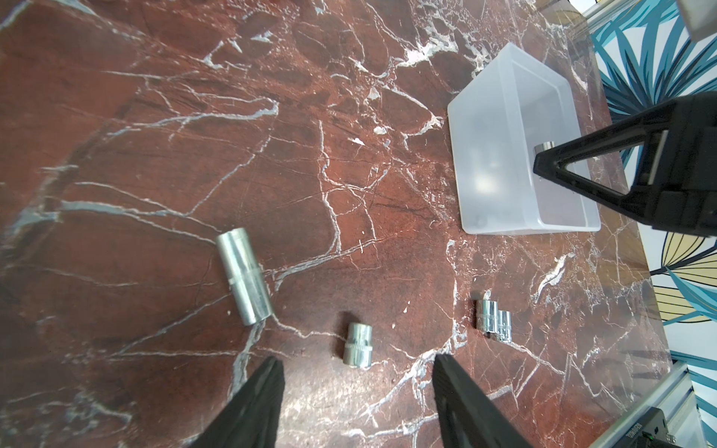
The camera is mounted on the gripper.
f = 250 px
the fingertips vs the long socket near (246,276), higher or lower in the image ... lower
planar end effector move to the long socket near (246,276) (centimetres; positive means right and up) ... -5.9, 0.4
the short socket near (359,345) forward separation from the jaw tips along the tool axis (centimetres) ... 4.6
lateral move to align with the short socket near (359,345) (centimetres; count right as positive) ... 0.1
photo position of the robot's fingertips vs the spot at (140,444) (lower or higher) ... higher
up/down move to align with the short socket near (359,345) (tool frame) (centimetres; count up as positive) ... -4.7
